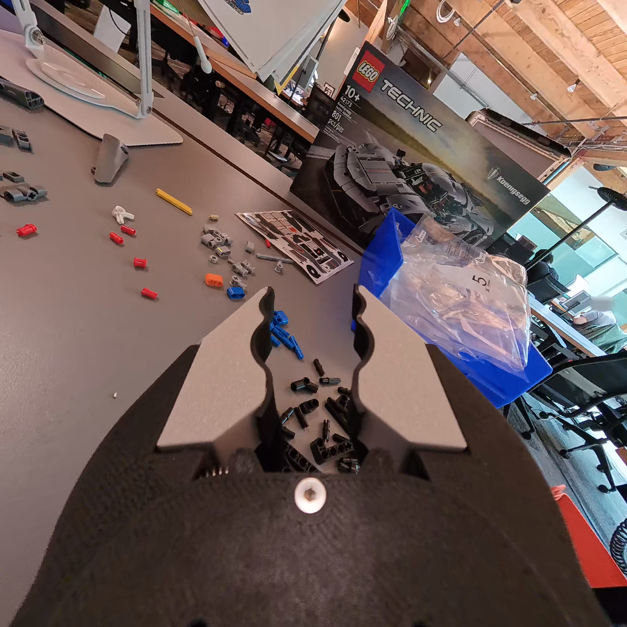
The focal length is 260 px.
Question: Estimate, in the real 3D scene, the distance from the spot at 590,359 to the spot at 8,184.
Answer: As the crow flies, the spot at 590,359 to the spot at 8,184 is 237.9 cm.

Question: From where the camera stands, is the spot at 536,302 or the spot at 600,342 closer?
Answer: Of the spot at 536,302 and the spot at 600,342, nearest the camera position is the spot at 536,302.

Question: How long would a straight line from the spot at 600,342 to the spot at 45,107 be?
Answer: The segment joining the spot at 600,342 and the spot at 45,107 has a length of 570.8 cm.

Question: Find the depth of the spot at 494,203.
Answer: The distance from the camera to the spot at 494,203 comes out to 45.5 cm.

Question: Kindly provide the distance between the spot at 494,203 and the spot at 429,175.
Answer: The segment joining the spot at 494,203 and the spot at 429,175 has a length of 12.1 cm.

Question: Does the spot at 45,107 fall at a range of less than 20 cm from the camera?
Answer: no

